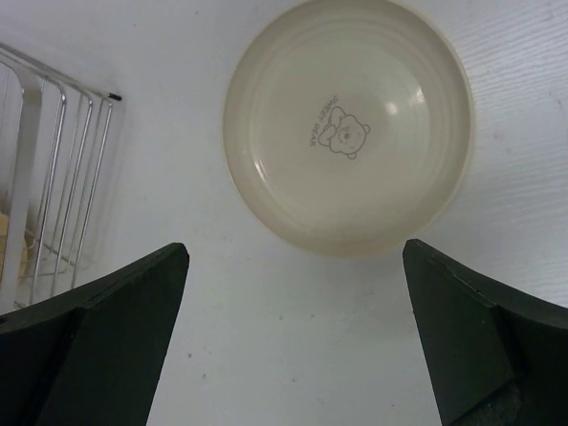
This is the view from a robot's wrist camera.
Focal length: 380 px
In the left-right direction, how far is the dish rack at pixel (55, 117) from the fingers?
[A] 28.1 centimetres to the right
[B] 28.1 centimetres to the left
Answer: [B] 28.1 centimetres to the left
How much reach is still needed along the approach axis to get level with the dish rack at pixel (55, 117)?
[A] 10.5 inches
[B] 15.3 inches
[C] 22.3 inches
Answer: [A] 10.5 inches
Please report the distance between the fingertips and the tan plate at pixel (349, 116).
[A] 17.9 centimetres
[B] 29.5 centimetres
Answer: [A] 17.9 centimetres
